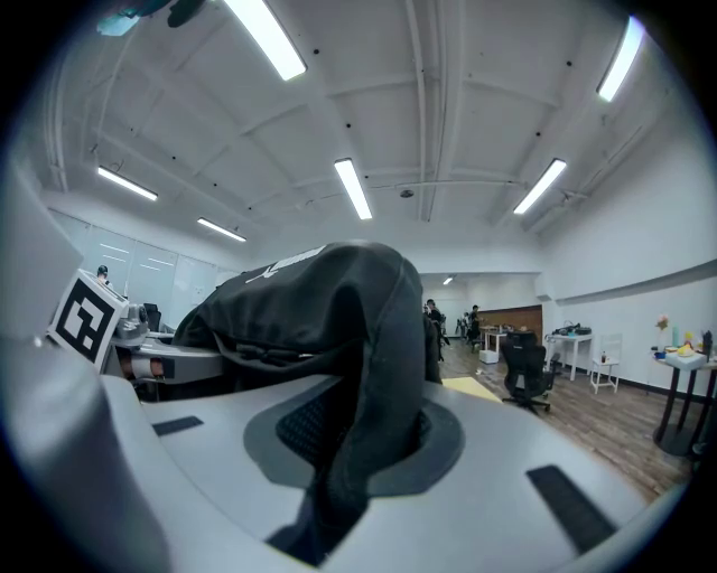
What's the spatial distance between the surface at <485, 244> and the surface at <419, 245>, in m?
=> 1.589
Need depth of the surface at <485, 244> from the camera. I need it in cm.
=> 332.2
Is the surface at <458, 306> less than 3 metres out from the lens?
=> No.
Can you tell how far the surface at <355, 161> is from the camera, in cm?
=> 246.4
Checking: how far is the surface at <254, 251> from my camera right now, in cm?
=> 471.6
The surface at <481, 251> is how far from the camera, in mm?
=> 3332
